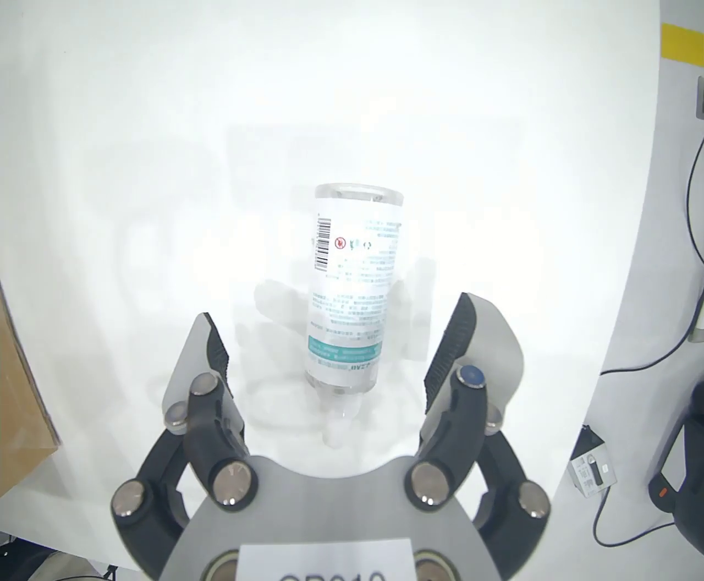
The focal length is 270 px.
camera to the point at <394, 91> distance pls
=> 0.122 meters
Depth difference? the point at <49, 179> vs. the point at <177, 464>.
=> 0.069 meters
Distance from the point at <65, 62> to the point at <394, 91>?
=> 0.176 meters
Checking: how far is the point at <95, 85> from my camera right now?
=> 0.128 meters
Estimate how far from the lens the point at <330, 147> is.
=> 0.131 meters
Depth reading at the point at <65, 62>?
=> 0.124 meters
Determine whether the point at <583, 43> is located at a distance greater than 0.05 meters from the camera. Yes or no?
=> Yes
